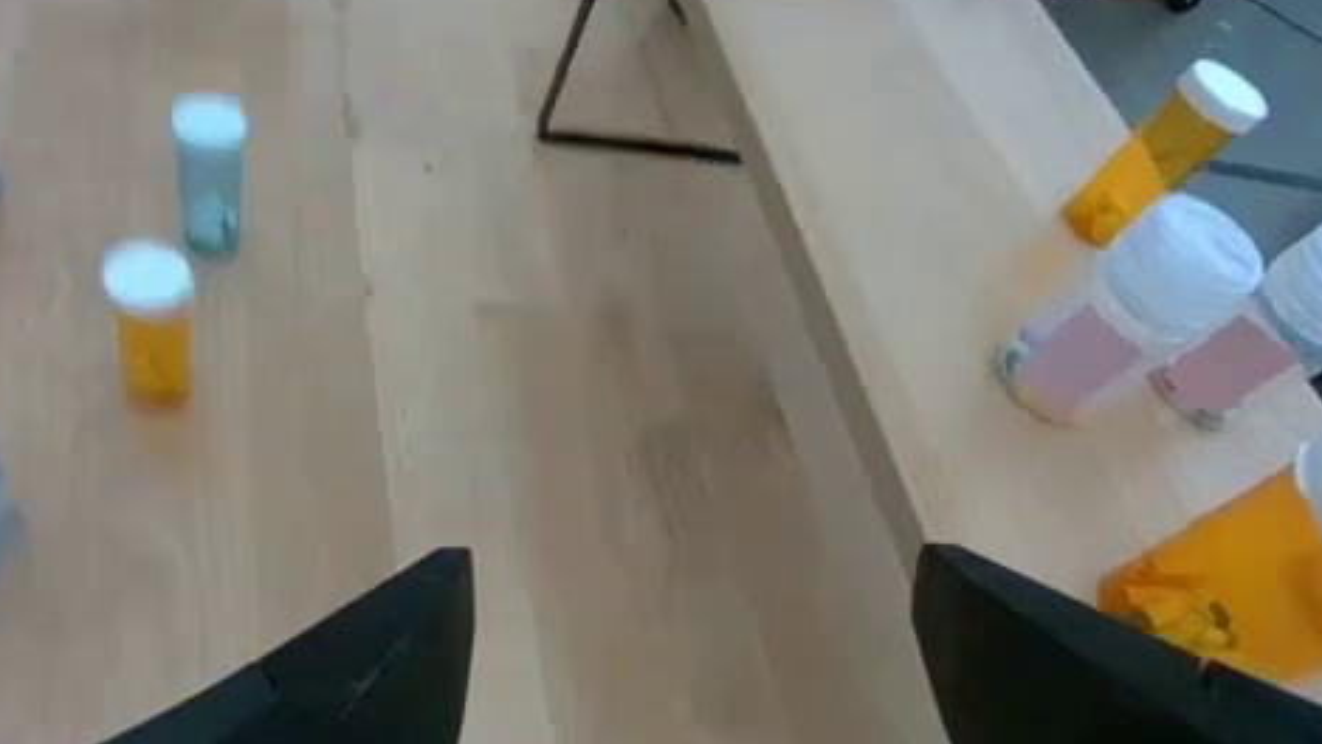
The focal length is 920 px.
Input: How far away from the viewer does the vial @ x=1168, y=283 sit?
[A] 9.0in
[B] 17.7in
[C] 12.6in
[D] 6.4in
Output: A
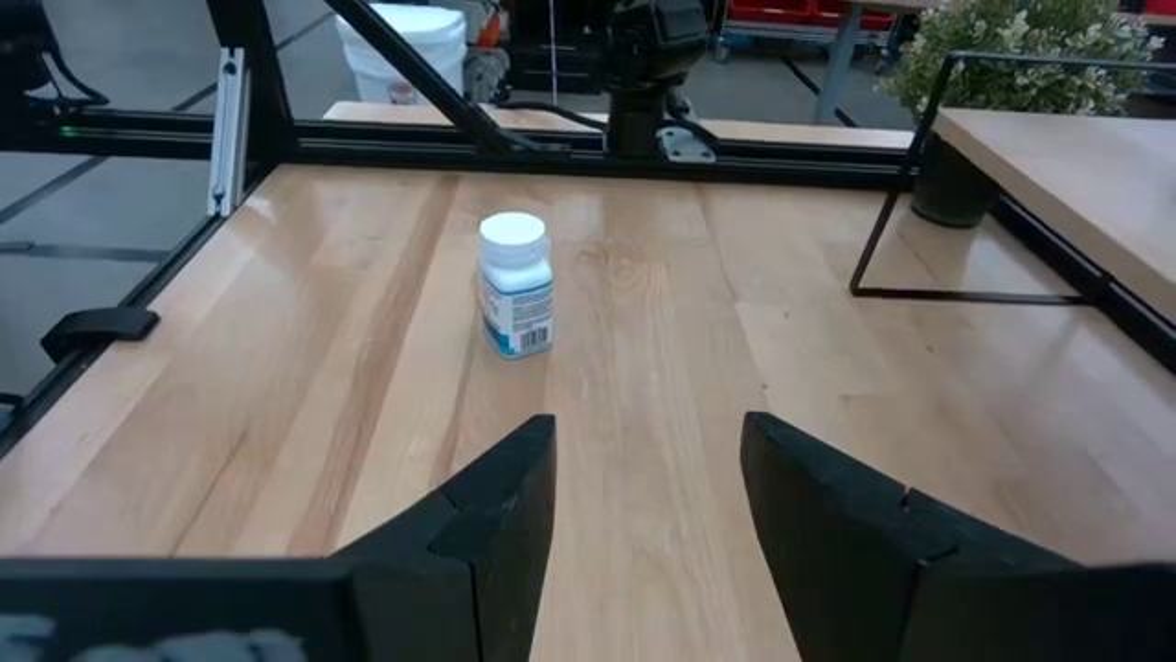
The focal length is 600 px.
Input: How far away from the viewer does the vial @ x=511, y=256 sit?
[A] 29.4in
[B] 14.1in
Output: B
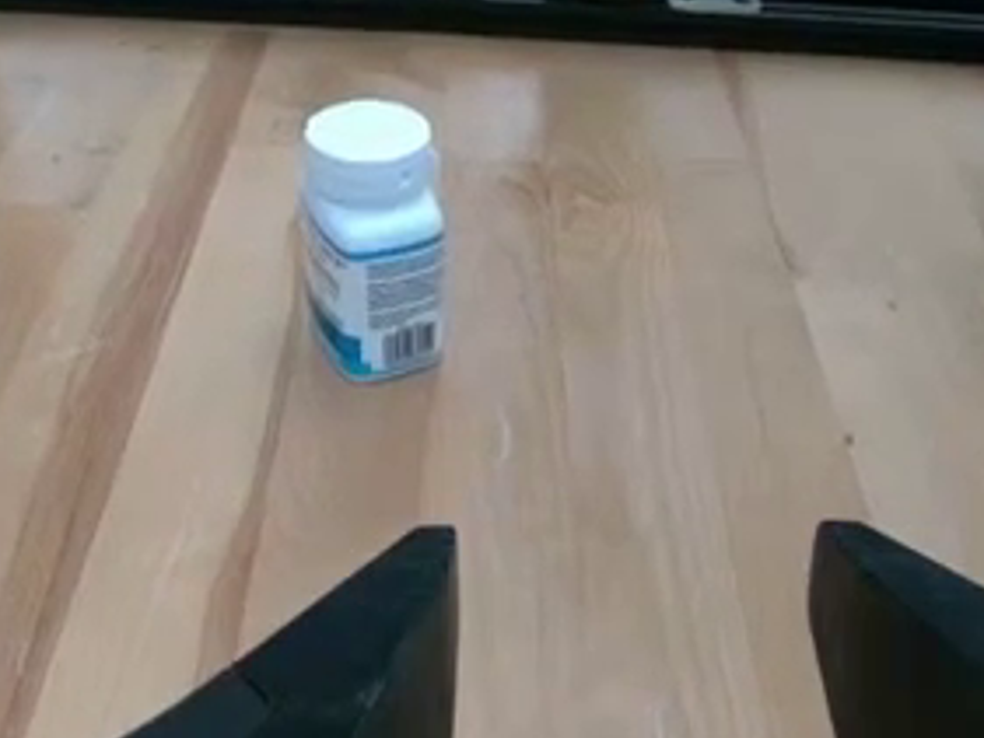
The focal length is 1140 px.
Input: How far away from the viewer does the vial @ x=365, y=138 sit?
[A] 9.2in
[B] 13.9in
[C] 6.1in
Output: B
